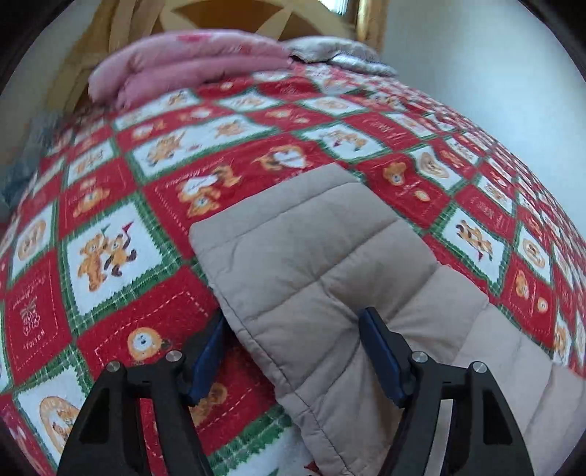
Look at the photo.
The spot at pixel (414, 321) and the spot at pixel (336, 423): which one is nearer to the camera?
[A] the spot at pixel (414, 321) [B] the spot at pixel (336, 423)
[B] the spot at pixel (336, 423)
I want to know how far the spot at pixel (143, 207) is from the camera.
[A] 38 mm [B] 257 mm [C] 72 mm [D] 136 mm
[D] 136 mm
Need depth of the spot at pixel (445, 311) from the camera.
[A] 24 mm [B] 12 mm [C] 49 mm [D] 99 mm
[D] 99 mm
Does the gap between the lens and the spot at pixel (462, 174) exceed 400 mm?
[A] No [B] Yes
[A] No
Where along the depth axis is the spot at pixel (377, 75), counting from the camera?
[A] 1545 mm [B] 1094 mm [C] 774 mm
[C] 774 mm
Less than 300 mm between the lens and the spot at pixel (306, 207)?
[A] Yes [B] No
[A] Yes
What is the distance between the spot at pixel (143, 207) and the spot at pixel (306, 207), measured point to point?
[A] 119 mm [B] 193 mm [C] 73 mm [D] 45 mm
[A] 119 mm
